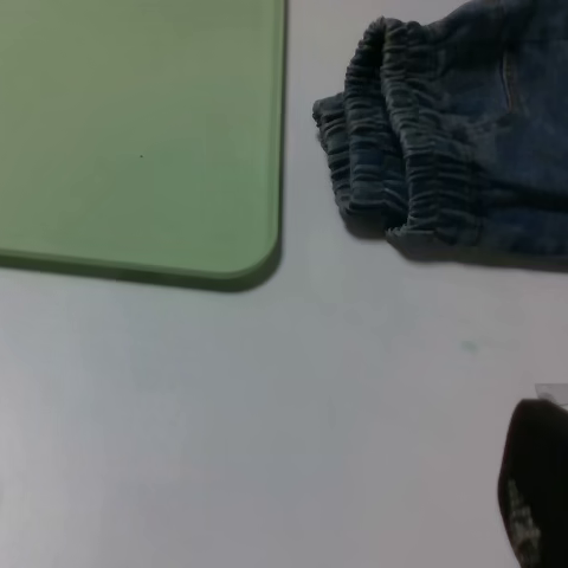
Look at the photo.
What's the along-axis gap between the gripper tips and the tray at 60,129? About 33.4 cm.
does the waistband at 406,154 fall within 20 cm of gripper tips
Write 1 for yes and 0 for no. 0
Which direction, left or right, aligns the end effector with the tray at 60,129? Left, judging by the image.
